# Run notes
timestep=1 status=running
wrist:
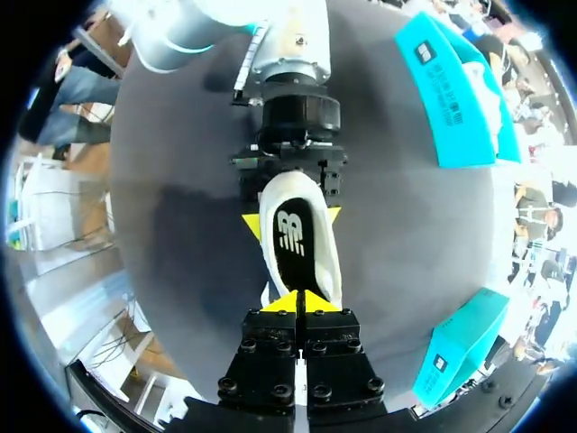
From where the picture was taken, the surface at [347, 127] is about 27.0 cm away.
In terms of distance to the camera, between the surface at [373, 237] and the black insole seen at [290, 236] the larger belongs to the surface at [373, 237].
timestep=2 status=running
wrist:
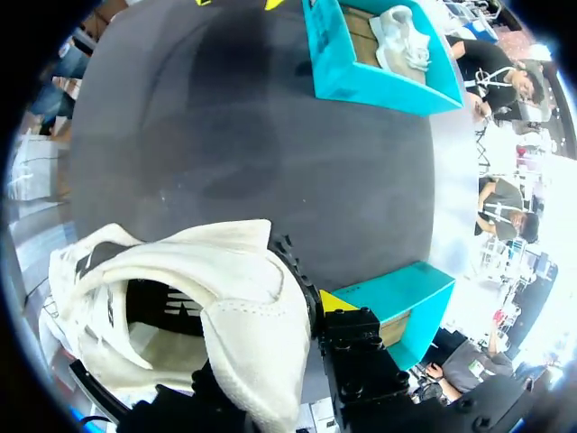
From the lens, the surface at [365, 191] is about 37.4 cm away.
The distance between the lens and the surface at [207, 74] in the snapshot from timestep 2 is 24.2 cm.
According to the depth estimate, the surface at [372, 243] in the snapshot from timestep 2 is 40.7 cm from the camera.
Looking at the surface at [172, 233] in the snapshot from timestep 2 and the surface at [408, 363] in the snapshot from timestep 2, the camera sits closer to the surface at [172, 233] in the snapshot from timestep 2.
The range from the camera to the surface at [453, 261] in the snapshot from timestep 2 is 54.7 cm.
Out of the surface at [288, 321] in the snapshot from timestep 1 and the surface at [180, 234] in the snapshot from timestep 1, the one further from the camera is the surface at [180, 234] in the snapshot from timestep 1.
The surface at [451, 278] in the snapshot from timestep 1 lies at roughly 35.0 cm from the camera.
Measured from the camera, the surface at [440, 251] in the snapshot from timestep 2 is 50.1 cm away.
